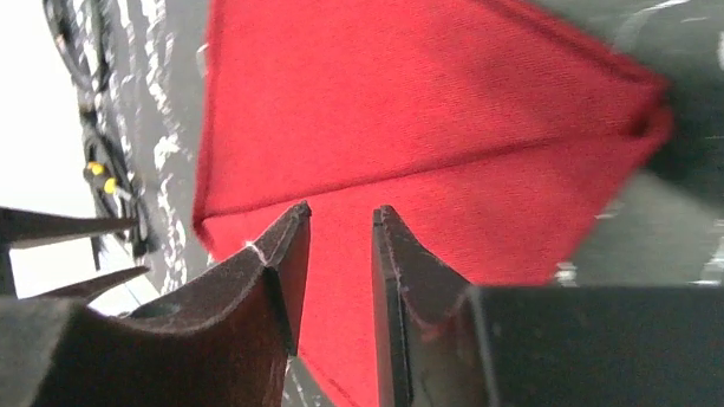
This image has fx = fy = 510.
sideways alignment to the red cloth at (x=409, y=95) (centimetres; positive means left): -2.9
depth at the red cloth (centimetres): 22.5
